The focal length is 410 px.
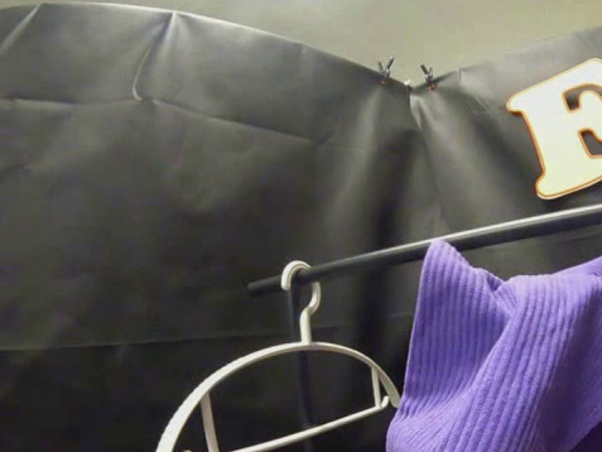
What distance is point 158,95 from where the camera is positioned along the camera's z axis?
0.598 m

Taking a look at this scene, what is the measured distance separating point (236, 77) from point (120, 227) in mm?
396

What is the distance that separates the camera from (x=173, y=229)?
519mm

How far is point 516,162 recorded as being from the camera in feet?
2.543

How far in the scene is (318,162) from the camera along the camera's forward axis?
747 mm

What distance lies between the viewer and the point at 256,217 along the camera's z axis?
1.987 feet

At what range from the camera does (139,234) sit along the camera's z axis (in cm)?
49.0

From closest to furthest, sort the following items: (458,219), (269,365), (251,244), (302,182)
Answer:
(269,365), (251,244), (302,182), (458,219)

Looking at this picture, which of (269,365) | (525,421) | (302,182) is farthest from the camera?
(302,182)

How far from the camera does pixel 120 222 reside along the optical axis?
18.96 inches

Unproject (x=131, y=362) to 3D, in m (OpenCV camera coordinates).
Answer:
(-0.206, 0.161, 0.416)

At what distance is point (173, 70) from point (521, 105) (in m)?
0.726

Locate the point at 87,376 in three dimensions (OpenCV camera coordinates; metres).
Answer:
(-0.254, 0.168, 0.384)

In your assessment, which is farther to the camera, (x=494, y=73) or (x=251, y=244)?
(x=494, y=73)

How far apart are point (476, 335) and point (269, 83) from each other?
73.7 cm

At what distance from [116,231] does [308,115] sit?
463 millimetres

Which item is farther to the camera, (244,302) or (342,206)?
(342,206)

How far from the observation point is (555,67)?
751 millimetres

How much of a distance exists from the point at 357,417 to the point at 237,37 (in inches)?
31.40

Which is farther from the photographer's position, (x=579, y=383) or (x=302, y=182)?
(x=302, y=182)

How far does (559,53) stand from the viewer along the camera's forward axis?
752 millimetres

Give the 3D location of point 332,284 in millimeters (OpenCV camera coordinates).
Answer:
(50, 107, 645)

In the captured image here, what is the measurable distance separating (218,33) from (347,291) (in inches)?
24.79
